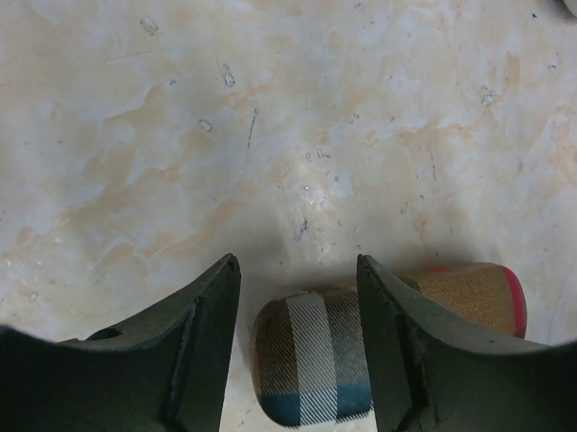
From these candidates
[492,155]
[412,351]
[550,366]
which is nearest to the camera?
[550,366]

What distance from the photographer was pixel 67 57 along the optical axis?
15.1cm

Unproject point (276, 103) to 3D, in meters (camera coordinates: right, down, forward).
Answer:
(-0.006, -0.054, 0.180)

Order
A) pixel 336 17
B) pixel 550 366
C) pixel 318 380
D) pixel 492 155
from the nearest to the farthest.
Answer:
pixel 550 366 < pixel 318 380 < pixel 336 17 < pixel 492 155

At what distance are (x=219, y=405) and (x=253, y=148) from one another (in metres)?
0.111

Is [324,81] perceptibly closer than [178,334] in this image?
No

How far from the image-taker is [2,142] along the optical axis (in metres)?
0.147

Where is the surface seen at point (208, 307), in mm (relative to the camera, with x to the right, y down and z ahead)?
(-22, 25, 100)

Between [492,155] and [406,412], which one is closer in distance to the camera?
[406,412]

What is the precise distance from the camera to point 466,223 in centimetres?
22.2

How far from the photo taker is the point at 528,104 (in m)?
0.229

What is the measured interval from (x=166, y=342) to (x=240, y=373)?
128mm

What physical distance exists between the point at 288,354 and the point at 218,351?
0.168 feet

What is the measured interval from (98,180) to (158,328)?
0.104 m

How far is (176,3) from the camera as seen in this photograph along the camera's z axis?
0.162m

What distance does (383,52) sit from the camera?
0.640 feet

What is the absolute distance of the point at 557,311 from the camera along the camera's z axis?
25.4 centimetres

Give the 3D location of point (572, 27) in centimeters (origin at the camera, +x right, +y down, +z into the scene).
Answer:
(18.5, -12.2, 23.5)

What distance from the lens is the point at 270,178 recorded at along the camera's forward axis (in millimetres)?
182

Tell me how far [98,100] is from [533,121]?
0.249 m

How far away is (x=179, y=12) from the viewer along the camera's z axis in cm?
16.3

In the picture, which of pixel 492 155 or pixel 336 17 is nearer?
pixel 336 17

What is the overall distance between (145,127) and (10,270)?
0.080 metres
